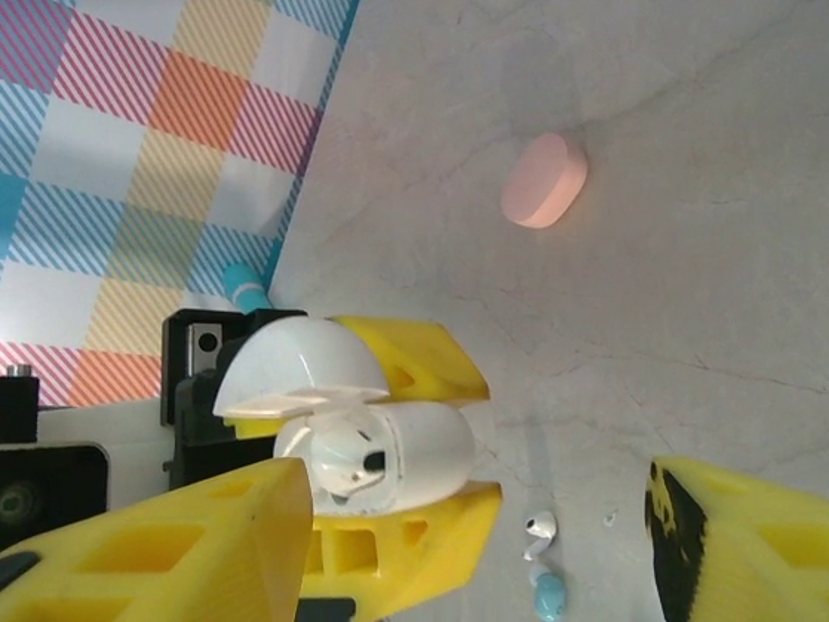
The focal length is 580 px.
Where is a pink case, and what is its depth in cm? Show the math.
Position in the image: (545, 180)
Edges: (521, 225), (568, 141)
Apparent size = √((568 - 521)² + (225 - 141)²) = 96 px
Physical size ≈ 5.7 cm
Depth = focal length · physical size / apparent size = 580 · 5.7 / 96 = 34.4 cm
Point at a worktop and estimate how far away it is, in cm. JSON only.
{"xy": [771, 236], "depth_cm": 26.2}
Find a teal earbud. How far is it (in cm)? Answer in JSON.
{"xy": [550, 596], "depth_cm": 30.0}
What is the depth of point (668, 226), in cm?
30.4
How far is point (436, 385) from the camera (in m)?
0.13
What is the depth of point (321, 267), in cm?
60.0
